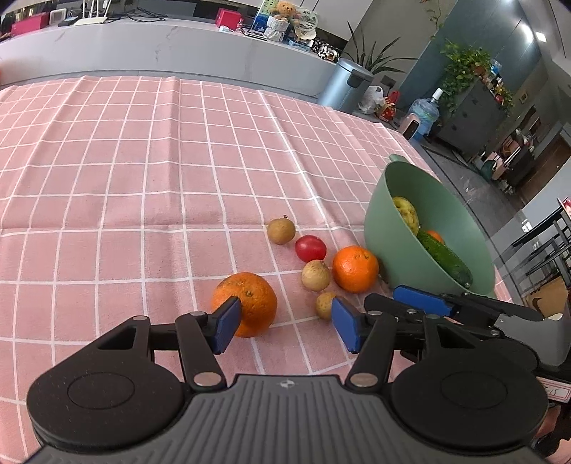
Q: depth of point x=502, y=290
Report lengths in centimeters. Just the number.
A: 41.9
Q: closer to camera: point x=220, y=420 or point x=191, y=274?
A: point x=220, y=420
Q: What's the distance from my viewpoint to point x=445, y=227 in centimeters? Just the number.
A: 34.8
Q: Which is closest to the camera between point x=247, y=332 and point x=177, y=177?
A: point x=247, y=332
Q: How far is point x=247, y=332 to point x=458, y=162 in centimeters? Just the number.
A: 336.0
